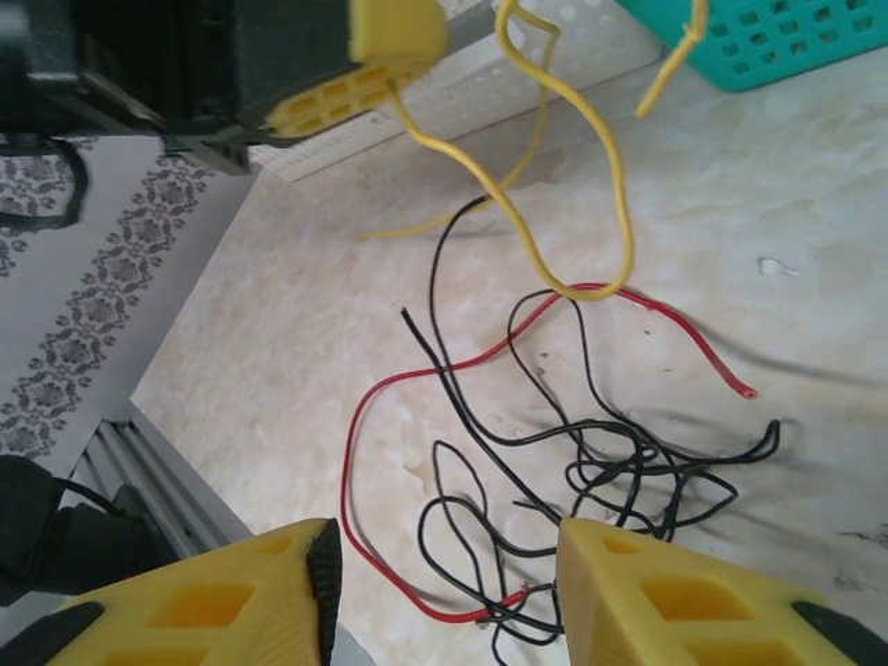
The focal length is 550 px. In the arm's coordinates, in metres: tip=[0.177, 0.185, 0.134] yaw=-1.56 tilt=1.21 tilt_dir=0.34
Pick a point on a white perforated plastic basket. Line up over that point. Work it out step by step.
White perforated plastic basket: at (473, 90)
Going straight down, the gripper lands at: (705, 631)
Gap right in the picture ≈ -0.044 m
Gap up in the picture ≈ 0.313 m
Picture right, in the arm's axes = (cos(yaw), sin(yaw)) = (cos(-1.56), sin(-1.56)) = (0.011, -1.000)
Picture up, in the arm's axes = (-sin(yaw), cos(yaw)) = (1.000, 0.011)
Move = gap right * picture right + gap up * picture up = -0.044 * (0.011, -1.000) + 0.313 * (1.000, 0.011) = (0.313, 0.047) m
Goal = tip + move = (0.177, 0.185) + (0.313, 0.047) = (0.490, 0.232) m
Distance to move = sqrt(0.313^2 + 0.047^2) = 0.317 m
Lined up before the move (within 0.02 m)? 0.317 >= 0.02, so no
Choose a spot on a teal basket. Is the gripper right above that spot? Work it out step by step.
Teal basket: at (759, 42)
Going straight down, the gripper lands at: (705, 631)
Gap right in the picture ≈ 0.093 m
Gap up in the picture ≈ 0.201 m
Picture right, in the arm's axes = (cos(yaw), sin(yaw)) = (cos(-1.56), sin(-1.56)) = (0.011, -1.000)
Picture up, in the arm's axes = (-sin(yaw), cos(yaw)) = (1.000, 0.011)
Move = gap right * picture right + gap up * picture up = 0.093 * (0.011, -1.000) + 0.201 * (1.000, 0.011) = (0.202, -0.091) m
Goal = tip + move = (0.177, 0.185) + (0.202, -0.091) = (0.379, 0.094) m
Distance to move = sqrt(0.202^2 + (-0.091)^2) = 0.222 m
Lined up (within 0.02 m)? 0.222 >= 0.02, so no
